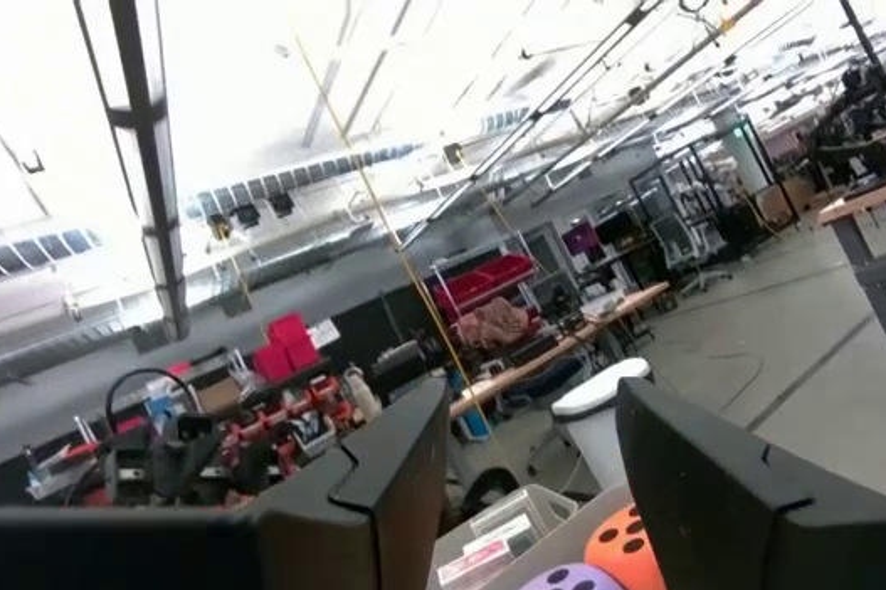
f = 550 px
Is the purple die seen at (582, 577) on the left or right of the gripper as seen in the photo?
right
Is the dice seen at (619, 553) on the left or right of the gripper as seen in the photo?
right
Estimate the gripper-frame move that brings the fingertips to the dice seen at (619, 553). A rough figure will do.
right 9 centimetres / down 23 centimetres / forward 19 centimetres
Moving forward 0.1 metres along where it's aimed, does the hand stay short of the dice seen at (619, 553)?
yep
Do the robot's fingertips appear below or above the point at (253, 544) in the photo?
above
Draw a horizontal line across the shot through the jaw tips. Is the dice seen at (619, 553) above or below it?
below
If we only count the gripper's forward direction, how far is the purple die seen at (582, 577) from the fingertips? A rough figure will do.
approx. 18 centimetres
